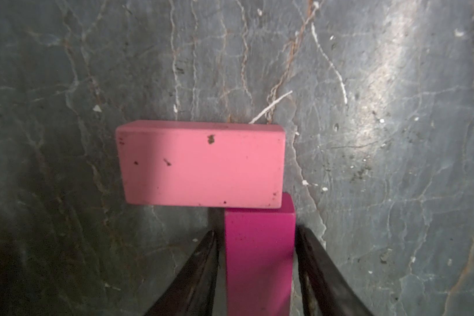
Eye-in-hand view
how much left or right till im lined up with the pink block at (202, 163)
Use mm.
left by 20 mm

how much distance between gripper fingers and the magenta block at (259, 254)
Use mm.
17 mm

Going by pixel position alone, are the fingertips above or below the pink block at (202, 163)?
below

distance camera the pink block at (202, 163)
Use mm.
71 mm

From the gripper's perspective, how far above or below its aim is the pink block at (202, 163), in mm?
up by 47 mm

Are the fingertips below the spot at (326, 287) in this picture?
no

